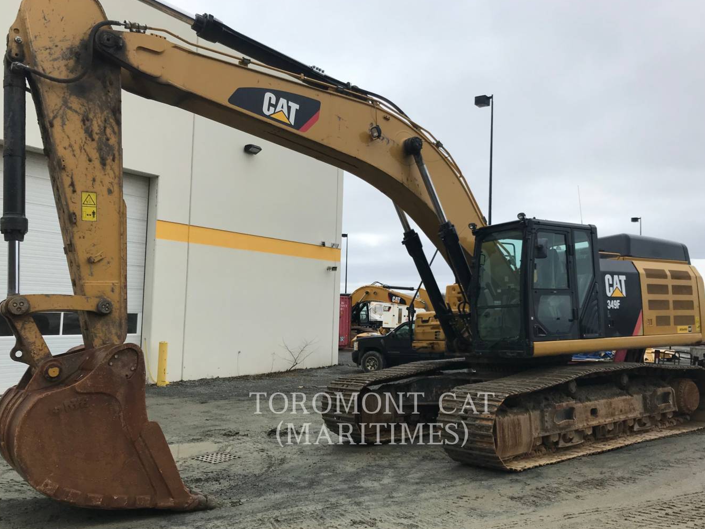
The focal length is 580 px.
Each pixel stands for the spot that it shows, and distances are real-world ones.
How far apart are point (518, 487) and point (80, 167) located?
4739 millimetres

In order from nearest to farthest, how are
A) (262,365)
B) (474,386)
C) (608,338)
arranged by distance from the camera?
1. (474,386)
2. (608,338)
3. (262,365)

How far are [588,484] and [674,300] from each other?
13.9ft

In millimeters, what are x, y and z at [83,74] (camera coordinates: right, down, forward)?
(-2028, -1432, 4424)

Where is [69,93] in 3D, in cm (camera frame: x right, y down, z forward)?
(-210, -127, 437)

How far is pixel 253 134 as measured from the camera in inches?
225

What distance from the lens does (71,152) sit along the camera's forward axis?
430 centimetres

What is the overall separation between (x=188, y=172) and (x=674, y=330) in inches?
421

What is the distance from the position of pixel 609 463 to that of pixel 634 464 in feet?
0.84

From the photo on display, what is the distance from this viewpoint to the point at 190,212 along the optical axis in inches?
551

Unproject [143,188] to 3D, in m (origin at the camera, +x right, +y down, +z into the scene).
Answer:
(-4.78, -1.74, 13.37)

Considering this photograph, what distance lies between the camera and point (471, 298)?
23.6 ft

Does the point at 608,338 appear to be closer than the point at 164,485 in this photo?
No

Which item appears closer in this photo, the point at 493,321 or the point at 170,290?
the point at 493,321

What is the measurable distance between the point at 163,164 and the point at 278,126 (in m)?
8.73

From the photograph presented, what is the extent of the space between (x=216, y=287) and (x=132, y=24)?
1013 cm

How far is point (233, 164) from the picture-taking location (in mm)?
14993

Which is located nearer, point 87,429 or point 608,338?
point 87,429

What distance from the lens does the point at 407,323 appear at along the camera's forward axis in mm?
16314

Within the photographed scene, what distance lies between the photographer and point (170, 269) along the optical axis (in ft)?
44.2

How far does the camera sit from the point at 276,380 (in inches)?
571

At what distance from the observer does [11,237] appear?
13.4ft

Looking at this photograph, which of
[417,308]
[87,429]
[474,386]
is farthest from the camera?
[417,308]
